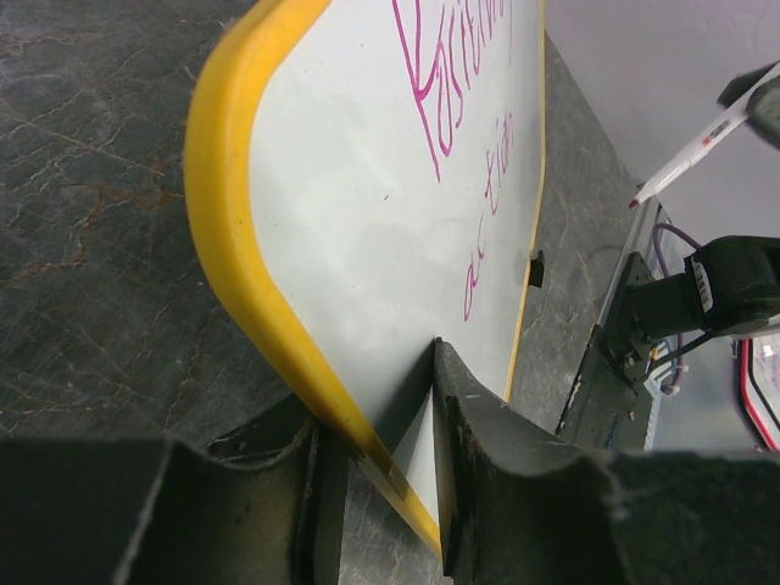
> Report fingertip-to-marker at column 726, row 122 range.
approx. 21 cm
> Follow the gripper's pointing line: does it get within 3 cm of the whiteboard at column 391, row 161?
no
